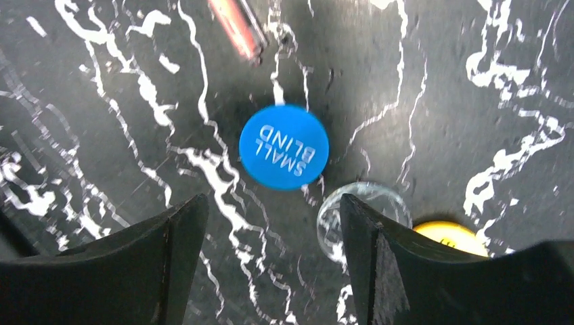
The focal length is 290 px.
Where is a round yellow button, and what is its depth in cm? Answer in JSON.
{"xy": [450, 237], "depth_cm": 17.2}
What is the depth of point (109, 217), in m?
0.20
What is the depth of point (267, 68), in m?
0.15
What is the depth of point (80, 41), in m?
0.15
